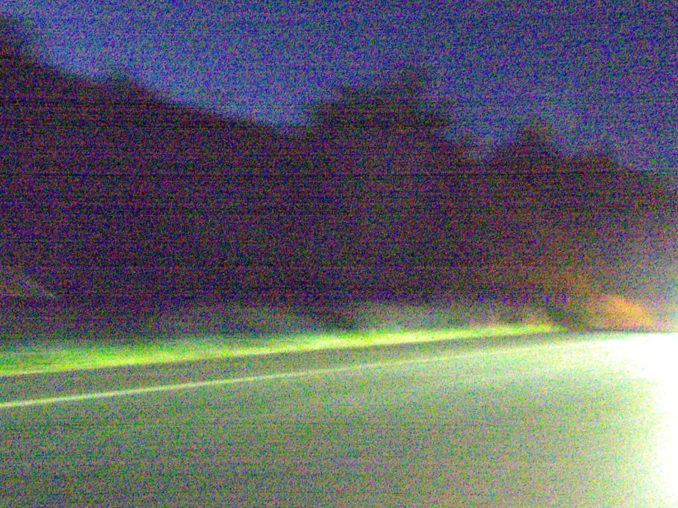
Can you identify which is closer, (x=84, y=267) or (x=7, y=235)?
(x=7, y=235)

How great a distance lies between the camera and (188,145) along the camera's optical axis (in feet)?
76.4

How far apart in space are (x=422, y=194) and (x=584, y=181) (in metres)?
21.0

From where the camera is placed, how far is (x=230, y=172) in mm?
24260

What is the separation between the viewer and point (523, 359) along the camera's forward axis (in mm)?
14688

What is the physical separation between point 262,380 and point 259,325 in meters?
5.15

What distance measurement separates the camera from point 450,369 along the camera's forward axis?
1266 cm

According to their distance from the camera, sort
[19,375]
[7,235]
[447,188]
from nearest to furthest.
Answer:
[19,375] < [7,235] < [447,188]

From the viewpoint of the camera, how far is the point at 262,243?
23573mm

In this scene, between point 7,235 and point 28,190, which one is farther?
point 28,190

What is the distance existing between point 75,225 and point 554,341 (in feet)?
44.8

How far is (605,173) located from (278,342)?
122 ft

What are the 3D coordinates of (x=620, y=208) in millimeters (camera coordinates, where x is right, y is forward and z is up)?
(18045, 46850, 2760)

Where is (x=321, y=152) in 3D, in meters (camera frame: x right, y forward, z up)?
(-0.70, 25.48, 3.62)

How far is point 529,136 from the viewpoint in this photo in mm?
42949

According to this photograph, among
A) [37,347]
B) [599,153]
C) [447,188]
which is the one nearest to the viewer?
[37,347]

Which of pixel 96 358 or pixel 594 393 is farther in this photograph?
pixel 96 358

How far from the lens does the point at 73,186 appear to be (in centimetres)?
1718

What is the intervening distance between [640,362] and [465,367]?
3948 millimetres

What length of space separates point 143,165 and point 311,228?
8463mm

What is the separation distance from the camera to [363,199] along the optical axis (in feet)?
87.0

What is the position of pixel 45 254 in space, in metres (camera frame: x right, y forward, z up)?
(-7.28, 16.13, 0.00)

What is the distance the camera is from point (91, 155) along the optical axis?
18.0m
